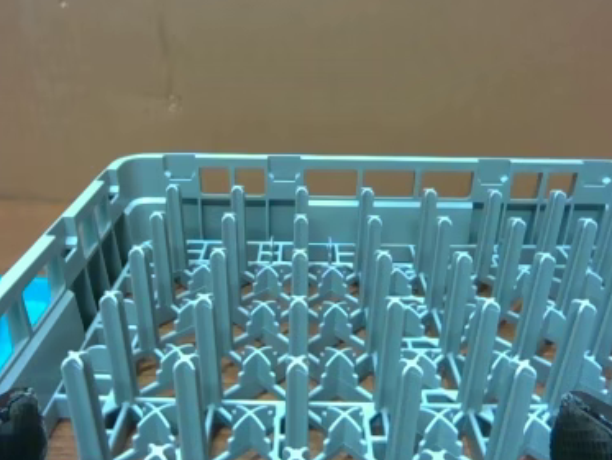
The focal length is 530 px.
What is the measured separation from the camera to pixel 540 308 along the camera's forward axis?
36.1 cm

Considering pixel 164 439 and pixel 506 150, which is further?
pixel 506 150

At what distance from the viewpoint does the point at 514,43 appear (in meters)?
0.534

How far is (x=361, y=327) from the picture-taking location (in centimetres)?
42.2

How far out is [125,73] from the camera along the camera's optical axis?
56.1cm

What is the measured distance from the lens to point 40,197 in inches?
24.90

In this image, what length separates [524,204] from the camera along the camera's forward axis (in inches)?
18.73

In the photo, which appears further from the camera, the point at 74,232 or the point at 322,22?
the point at 322,22

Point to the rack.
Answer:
(399, 340)

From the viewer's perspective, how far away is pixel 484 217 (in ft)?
1.567

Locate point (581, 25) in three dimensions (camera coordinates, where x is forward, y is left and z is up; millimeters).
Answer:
(524, -272, 202)

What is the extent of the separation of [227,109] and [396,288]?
271 millimetres

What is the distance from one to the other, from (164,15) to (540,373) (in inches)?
18.43

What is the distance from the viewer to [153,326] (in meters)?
0.378

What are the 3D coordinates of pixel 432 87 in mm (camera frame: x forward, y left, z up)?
(557, -132, 149)

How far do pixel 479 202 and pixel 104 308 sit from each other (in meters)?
0.330

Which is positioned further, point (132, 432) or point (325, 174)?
point (325, 174)

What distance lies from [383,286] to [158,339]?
16.7 centimetres
